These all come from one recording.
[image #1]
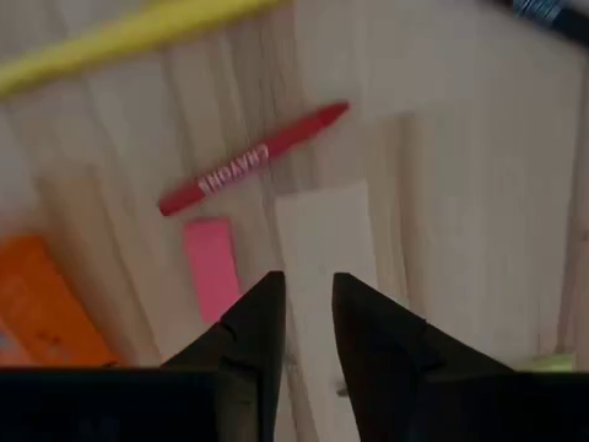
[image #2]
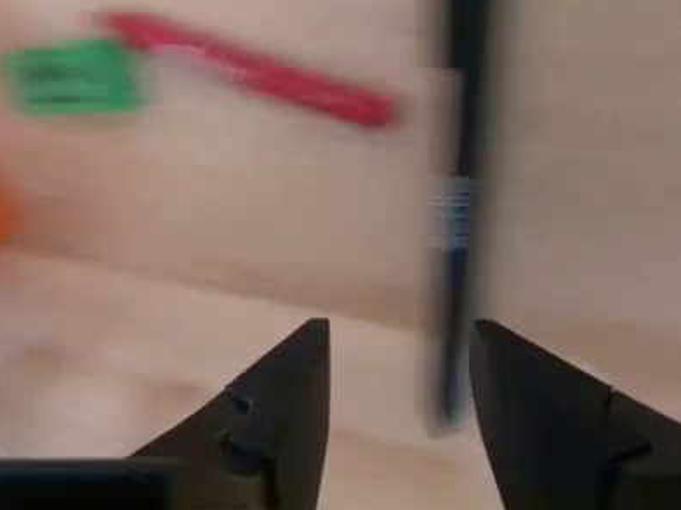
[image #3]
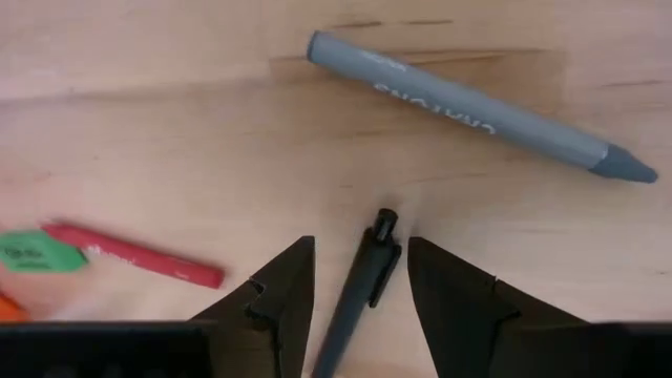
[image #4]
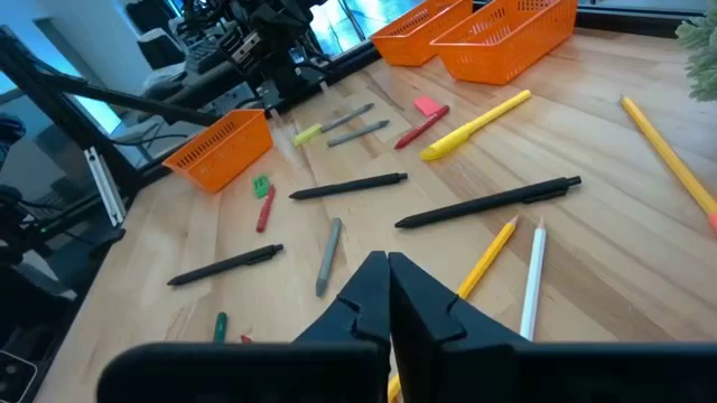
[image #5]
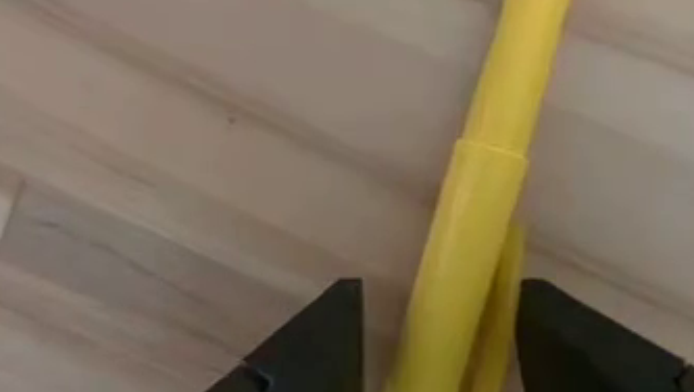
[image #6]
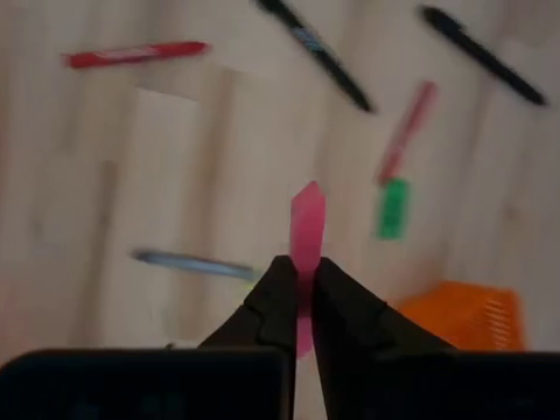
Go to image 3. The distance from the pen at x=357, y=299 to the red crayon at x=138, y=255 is 9.6 centimeters.
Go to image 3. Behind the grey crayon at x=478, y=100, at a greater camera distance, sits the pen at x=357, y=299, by 4.1 centimeters.
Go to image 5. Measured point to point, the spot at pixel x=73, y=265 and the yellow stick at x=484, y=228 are 7.0 centimeters apart.
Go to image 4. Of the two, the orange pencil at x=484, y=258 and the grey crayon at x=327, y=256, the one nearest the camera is the orange pencil.
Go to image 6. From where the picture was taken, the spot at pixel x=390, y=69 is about 28.8 centimeters away.
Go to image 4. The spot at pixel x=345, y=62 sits 71.0 centimeters from the camera.
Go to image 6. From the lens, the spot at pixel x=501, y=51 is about 31.2 centimeters away.
